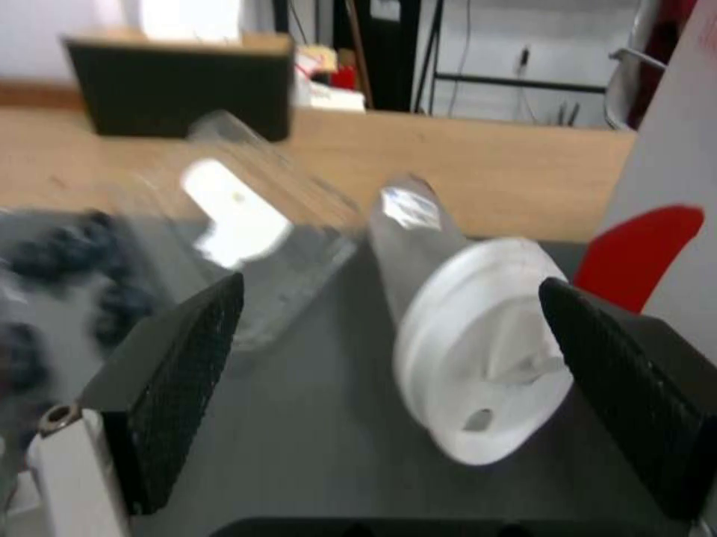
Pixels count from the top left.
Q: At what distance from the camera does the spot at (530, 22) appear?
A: approx. 87.8 inches
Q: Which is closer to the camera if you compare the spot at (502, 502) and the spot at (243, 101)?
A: the spot at (502, 502)
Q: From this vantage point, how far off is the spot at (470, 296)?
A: approx. 5.8 inches
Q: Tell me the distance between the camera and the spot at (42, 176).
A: approx. 13.9 inches
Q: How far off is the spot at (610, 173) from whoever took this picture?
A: approx. 17.5 inches
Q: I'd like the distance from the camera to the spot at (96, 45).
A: approx. 14.9 inches
